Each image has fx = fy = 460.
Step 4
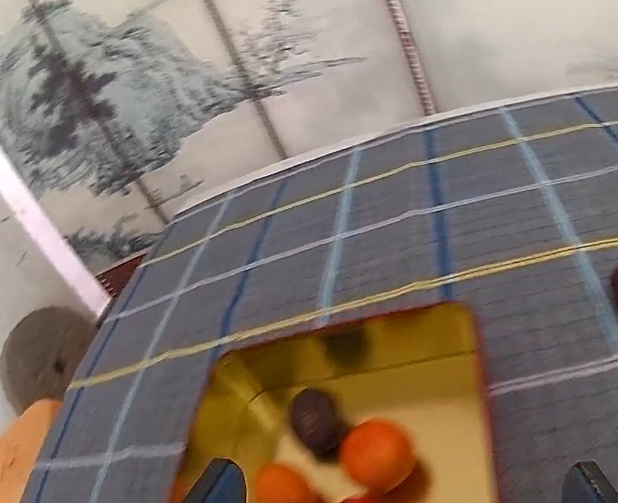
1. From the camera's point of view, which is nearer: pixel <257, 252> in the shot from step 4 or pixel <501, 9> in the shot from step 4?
pixel <257, 252> in the shot from step 4
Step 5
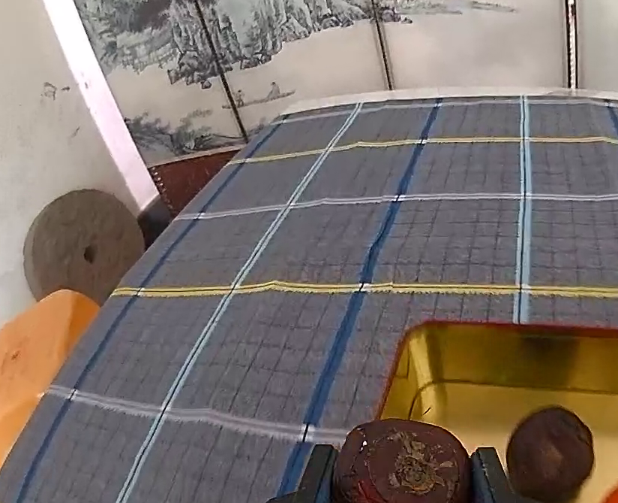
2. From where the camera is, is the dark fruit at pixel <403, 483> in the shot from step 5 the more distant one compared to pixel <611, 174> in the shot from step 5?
no
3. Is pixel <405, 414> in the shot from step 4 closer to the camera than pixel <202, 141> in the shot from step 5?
yes
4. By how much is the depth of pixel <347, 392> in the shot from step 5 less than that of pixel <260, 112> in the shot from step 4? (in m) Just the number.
1.011
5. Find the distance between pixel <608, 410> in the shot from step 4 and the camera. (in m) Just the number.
0.198
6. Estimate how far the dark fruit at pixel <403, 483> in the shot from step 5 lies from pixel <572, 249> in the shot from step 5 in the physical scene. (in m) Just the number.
0.243
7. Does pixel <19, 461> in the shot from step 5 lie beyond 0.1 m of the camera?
yes
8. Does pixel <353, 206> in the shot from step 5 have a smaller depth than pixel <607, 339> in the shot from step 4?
no
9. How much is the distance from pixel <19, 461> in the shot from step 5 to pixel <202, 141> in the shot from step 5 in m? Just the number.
1.349
